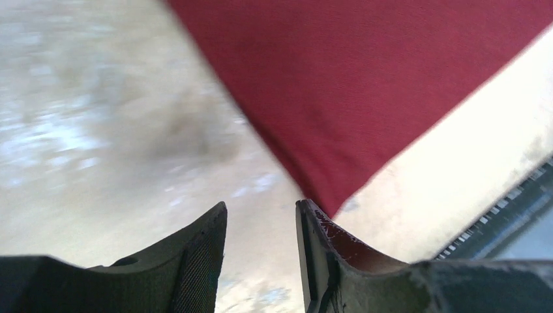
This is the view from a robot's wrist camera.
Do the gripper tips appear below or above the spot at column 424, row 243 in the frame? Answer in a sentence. The gripper tips appear above the spot at column 424, row 243 in the frame.
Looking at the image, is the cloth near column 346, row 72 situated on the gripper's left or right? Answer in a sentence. The side of the gripper that the cloth near column 346, row 72 is on is the right.
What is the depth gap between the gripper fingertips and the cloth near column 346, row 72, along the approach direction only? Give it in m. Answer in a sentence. In the pointing direction, the distance still to close between the jaws and the cloth near column 346, row 72 is 0.087 m.
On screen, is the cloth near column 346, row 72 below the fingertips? No.
